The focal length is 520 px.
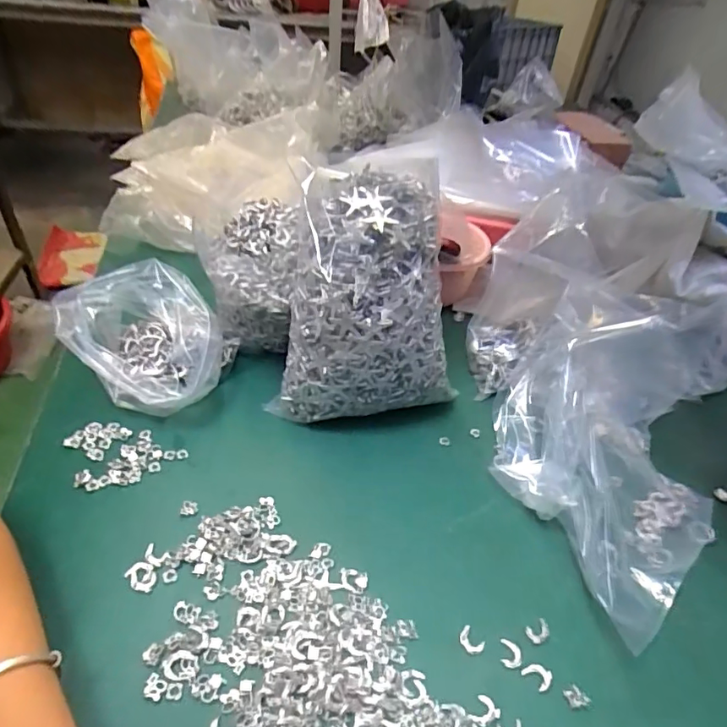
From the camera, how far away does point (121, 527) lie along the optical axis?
1.355ft

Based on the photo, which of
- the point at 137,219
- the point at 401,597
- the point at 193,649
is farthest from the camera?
the point at 137,219

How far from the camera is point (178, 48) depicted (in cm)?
110.2

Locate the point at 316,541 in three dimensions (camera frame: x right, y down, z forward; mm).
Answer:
(-38, 145, 422)

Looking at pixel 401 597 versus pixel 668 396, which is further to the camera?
pixel 668 396

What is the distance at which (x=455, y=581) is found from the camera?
41.1 cm

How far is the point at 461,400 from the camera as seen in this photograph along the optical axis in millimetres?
571

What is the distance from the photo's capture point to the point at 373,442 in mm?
517

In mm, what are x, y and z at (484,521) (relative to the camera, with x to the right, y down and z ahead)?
(107, 140, 458)

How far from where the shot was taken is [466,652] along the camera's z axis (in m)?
0.370

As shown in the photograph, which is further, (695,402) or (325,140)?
(325,140)

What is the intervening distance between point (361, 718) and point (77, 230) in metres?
2.204

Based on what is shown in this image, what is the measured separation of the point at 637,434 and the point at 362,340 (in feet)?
1.062

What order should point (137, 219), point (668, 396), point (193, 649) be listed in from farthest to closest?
point (137, 219) → point (668, 396) → point (193, 649)

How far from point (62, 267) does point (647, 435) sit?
6.767ft

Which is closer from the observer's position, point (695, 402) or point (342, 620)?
point (342, 620)

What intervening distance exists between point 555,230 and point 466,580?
1.092 feet

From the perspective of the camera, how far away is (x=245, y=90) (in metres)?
1.100

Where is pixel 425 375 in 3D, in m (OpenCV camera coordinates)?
(0.058, 0.011, 0.485)

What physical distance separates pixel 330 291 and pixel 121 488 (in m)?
0.244

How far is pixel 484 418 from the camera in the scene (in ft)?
1.798

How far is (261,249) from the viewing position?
0.511 metres

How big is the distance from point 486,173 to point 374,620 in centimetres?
65.5
